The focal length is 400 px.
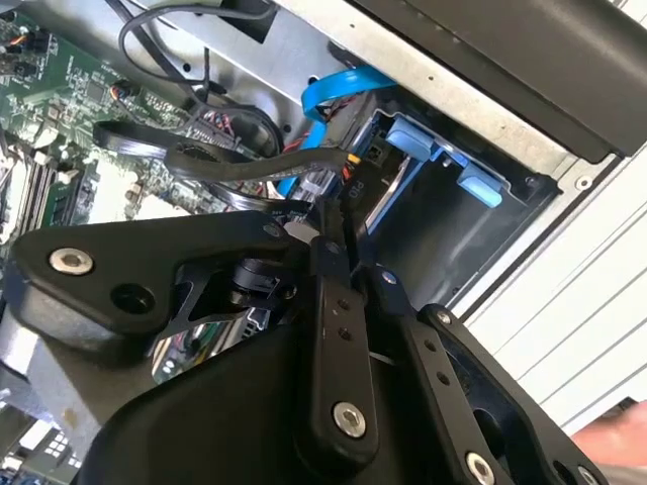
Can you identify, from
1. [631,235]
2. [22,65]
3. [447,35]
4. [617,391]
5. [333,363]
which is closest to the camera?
[333,363]

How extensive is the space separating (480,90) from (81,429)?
130 millimetres

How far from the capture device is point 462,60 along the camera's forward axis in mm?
119

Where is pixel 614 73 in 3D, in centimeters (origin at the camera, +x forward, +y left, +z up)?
(11.6, -8.6, 4.9)

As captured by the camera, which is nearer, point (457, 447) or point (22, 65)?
point (457, 447)

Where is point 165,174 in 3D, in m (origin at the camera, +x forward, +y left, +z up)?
(0.306, 0.120, 0.051)

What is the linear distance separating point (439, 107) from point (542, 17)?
0.119ft

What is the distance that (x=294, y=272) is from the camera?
11.1cm

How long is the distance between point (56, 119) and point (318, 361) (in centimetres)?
32.0

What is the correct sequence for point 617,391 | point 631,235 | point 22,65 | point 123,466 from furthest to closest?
point 617,391, point 631,235, point 22,65, point 123,466

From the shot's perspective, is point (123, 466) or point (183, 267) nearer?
point (123, 466)

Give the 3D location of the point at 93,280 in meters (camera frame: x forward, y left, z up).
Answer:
(0.070, 0.040, -0.007)

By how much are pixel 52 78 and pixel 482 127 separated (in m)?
0.304

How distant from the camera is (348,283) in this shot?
105mm

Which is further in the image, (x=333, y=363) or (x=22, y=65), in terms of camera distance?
(x=22, y=65)

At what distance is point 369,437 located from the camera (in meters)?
0.065

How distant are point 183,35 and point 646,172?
1.111 ft

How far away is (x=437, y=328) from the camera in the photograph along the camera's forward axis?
0.112m

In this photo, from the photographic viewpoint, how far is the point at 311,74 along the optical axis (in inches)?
7.51

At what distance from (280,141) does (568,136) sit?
0.664 feet

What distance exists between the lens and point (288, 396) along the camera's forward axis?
0.074 m

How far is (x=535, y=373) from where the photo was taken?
1.211 feet

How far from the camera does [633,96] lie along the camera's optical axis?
0.118 meters
